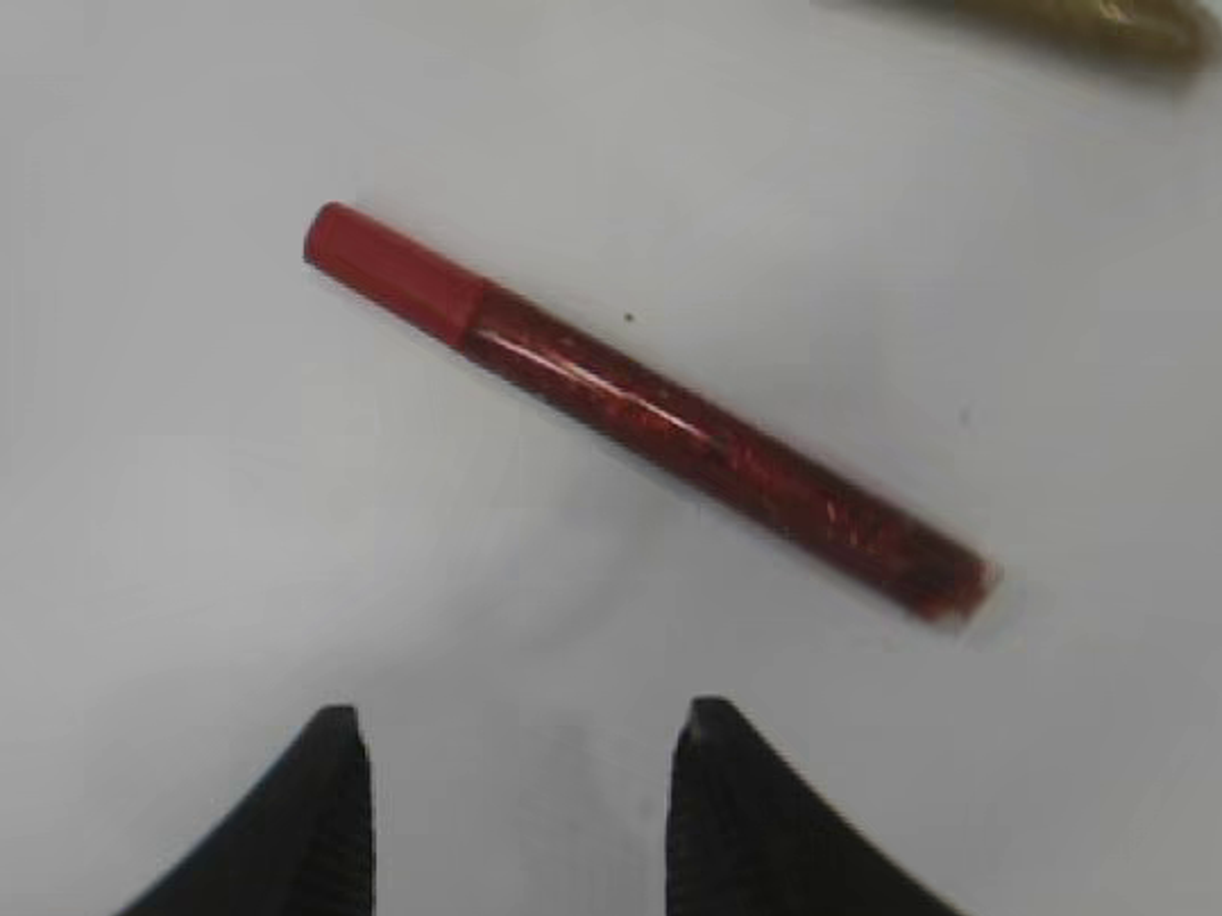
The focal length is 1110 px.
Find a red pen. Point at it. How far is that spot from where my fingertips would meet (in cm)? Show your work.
Where the fingertips would meet: at (513, 734), depth ≈ 12.1 cm
Red pen: at (645, 418), depth ≈ 18.9 cm
Ahead = object depth - fingertip depth = 18.9 - 12.1 = 6.8 cm
Right of the fingertips ≈ 2.2 cm
Down from the fingertips ≈ -3.9 cm
Straight-line distance = sqrt(ahead^2 + right^2 + down^2) = sqrt(6.8^2 + 2.2^2 + (-3.9)^2) = 8.1 cm
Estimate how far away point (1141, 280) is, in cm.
19.4
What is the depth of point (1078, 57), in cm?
18.5
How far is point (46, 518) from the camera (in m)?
0.211
